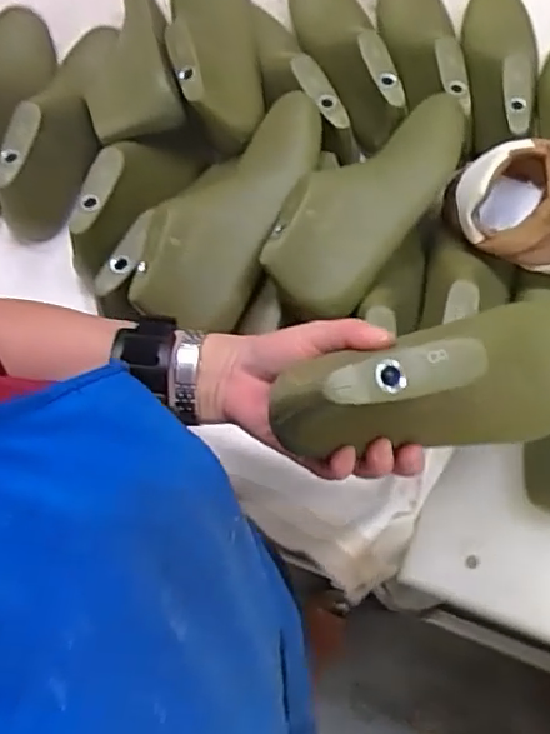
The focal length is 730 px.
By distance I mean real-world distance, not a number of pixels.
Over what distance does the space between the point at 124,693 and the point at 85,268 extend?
45.6cm

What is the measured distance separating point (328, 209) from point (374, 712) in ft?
3.349

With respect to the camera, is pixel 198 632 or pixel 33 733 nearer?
pixel 33 733

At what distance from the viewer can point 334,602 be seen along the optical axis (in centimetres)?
127.5

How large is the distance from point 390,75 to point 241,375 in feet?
1.231

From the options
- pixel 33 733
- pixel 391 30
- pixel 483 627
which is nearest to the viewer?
pixel 33 733

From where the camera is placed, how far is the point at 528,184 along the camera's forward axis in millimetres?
642

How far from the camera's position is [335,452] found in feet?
1.293

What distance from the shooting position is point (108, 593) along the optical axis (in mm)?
252

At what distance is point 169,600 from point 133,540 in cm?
2.7

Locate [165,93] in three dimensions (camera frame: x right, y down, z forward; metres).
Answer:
(-0.096, -0.241, 0.638)

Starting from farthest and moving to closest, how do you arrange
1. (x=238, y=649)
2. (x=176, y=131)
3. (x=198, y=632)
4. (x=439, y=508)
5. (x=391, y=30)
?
(x=391, y=30) > (x=176, y=131) > (x=439, y=508) > (x=238, y=649) > (x=198, y=632)

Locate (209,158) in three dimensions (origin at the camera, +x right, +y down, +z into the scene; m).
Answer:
(-0.062, -0.199, 0.691)

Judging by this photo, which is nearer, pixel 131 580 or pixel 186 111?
pixel 131 580

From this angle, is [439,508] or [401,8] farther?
[401,8]

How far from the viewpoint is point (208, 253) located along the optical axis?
0.588 metres

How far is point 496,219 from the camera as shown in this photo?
0.642m

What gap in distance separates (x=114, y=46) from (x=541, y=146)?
16.66 inches

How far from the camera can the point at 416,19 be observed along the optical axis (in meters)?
0.738

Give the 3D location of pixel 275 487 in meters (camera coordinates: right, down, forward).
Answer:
(0.001, 0.103, 0.631)

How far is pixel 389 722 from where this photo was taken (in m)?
1.260

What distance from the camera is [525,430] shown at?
0.438 meters

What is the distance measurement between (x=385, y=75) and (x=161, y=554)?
0.537m
